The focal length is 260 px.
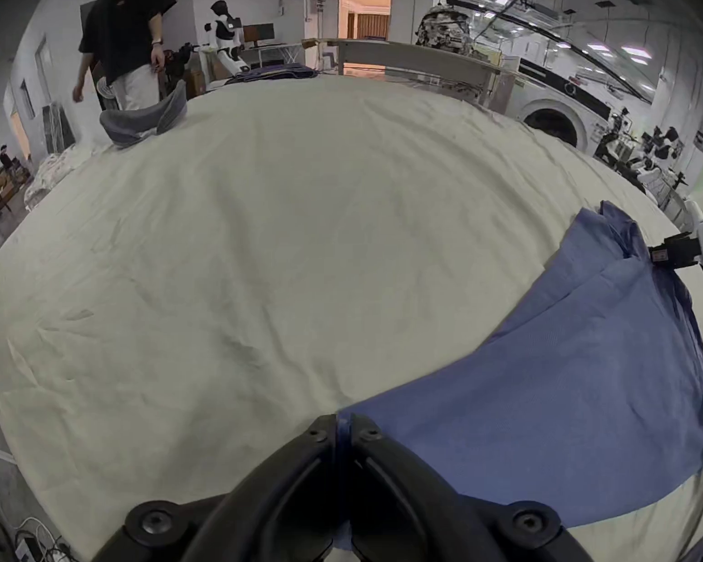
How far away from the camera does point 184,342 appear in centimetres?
12.0

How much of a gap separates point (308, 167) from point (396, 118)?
0.242m

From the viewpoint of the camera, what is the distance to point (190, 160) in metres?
0.251

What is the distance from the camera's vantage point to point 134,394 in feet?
0.318

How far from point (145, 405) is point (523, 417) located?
231mm

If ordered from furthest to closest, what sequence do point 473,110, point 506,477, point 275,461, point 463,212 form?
point 473,110, point 463,212, point 506,477, point 275,461

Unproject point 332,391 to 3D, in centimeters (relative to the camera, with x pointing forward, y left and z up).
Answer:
(11.7, 0.9, -5.4)

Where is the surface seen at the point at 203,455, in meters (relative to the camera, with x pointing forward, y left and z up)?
(0.087, 0.068, -0.080)

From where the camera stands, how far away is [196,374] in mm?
111

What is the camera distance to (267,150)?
26.2 cm

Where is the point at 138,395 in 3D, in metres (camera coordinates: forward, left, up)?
(0.097, 0.114, -0.059)

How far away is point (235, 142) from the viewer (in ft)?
0.916

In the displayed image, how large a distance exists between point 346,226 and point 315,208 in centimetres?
3.1

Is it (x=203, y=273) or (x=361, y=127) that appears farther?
(x=361, y=127)

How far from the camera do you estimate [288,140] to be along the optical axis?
282mm

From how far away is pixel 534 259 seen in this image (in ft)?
0.638

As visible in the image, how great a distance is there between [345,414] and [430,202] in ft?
0.616

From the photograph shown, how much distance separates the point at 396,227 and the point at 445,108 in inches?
20.52

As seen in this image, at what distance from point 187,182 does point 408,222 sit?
0.219 m

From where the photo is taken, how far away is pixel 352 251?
0.174 m

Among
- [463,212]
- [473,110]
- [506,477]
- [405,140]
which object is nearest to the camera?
[506,477]

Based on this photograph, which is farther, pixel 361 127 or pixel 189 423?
pixel 361 127

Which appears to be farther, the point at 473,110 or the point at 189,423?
the point at 473,110
